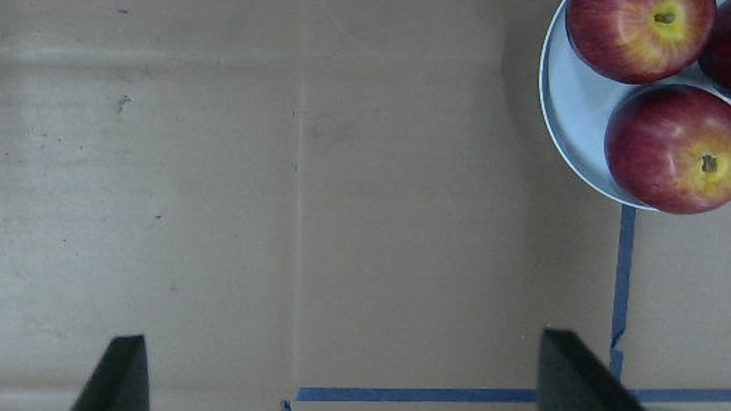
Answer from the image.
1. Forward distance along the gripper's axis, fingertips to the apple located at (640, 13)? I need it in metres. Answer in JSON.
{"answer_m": 0.213}
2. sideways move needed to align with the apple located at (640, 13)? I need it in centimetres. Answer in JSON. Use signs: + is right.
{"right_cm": 18.3}
